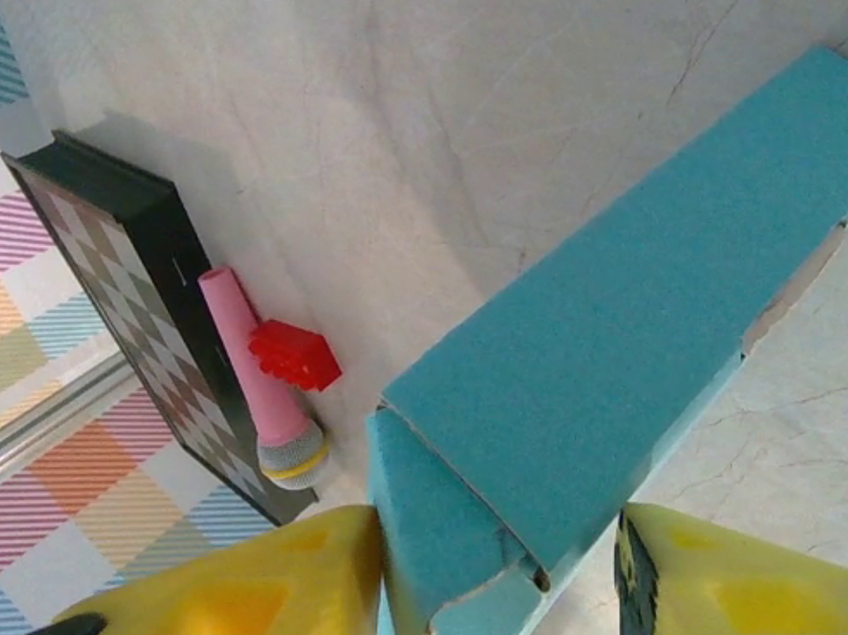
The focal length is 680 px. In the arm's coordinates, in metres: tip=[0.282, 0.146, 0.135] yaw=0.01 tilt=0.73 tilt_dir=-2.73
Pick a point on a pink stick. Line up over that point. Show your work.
Pink stick: at (262, 367)
Spot straight below the gripper: (497, 539)
Gap right in the picture ≈ -0.283 m
Gap up in the picture ≈ -0.252 m, after correcting for the viewing angle (in raw pixels, the point is above the landing spot)
Picture right, in the arm's axes = (cos(yaw), sin(yaw)) = (cos(0.01), sin(0.01)) = (1.000, 0.010)
Picture up, in the arm's axes = (-sin(yaw), cos(yaw)) = (-0.010, 1.000)
Move = gap right × picture right + gap up × picture up = -0.283 × (1.000, 0.010) + (-0.252) × (-0.010, 1.000) = (-0.280, -0.255) m
Target = tip + move = (0.282, 0.146) + (-0.280, -0.255) = (0.002, -0.109) m
Distance to move = √((-0.280)² + (-0.255)²) = 0.379 m
Already lined up (within 0.02 m)? 0.379 ≥ 0.02, so no
